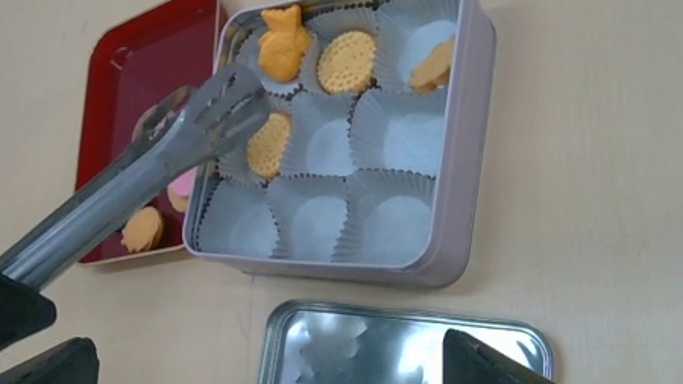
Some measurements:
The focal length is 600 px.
Input: Always grabbing the rightmost remaining item in view, which of the white fluted paper cup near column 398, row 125 or the orange flower cookie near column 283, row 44 gets picked second?
Output: The orange flower cookie.
Input: If you flipped this picture across its horizontal axis, on which side of the orange flower cookie would the white fluted paper cup be: left or right?
Output: Right.
Input: In a y-up frame laid over the photo, is the y component of the offset vector from the orange flower cookie toward the white fluted paper cup negative or positive?
Output: Negative.
